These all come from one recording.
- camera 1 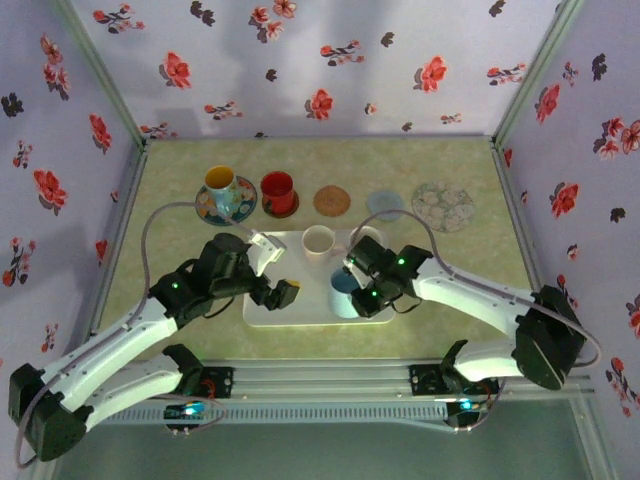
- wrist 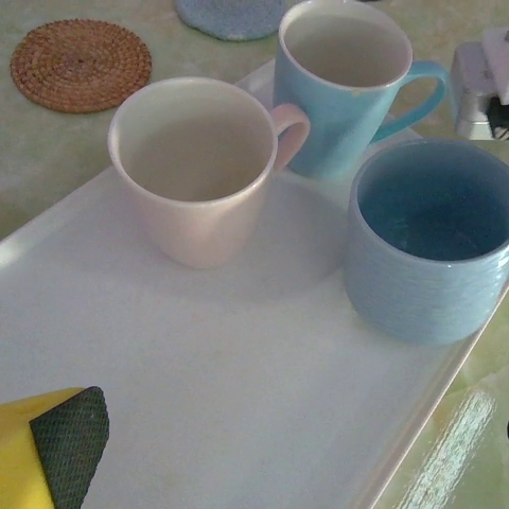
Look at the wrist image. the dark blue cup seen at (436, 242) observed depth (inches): 12
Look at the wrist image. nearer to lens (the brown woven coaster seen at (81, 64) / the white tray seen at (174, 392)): white tray
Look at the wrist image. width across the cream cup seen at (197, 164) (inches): 3
